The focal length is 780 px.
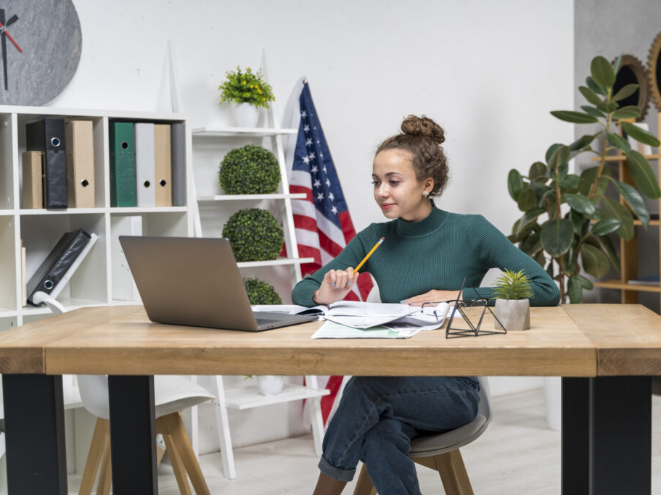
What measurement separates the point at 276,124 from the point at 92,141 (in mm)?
833

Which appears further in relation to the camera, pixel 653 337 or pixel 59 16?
pixel 59 16

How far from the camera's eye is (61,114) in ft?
8.86

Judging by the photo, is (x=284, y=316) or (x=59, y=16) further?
(x=59, y=16)

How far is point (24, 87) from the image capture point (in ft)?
9.46

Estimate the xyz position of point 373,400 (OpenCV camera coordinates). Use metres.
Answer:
(0.10, 0.34, 1.76)

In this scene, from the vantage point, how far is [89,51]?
305cm

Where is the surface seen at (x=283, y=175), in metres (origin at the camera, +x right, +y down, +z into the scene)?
(-0.20, -0.30, 3.31)

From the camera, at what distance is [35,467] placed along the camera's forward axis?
1.54 m

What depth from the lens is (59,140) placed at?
2.70 m

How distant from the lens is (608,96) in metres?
3.78

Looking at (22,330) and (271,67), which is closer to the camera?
(22,330)

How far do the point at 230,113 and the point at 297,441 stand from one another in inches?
58.4

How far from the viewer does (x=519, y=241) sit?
13.1ft

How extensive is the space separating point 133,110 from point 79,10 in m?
0.42

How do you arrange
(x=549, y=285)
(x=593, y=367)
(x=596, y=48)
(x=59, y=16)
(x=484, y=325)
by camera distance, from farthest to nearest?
(x=596, y=48)
(x=59, y=16)
(x=549, y=285)
(x=484, y=325)
(x=593, y=367)

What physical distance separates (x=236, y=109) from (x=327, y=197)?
0.59 metres

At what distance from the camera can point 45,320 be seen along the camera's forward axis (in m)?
1.84

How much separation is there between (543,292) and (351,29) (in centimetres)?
222

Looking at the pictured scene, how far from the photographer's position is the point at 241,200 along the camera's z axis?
3.39 meters

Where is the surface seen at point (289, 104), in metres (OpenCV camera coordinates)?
(-0.19, -0.64, 3.51)

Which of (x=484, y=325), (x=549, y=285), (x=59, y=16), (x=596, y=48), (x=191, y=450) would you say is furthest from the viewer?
(x=596, y=48)

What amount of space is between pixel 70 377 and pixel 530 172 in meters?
2.37
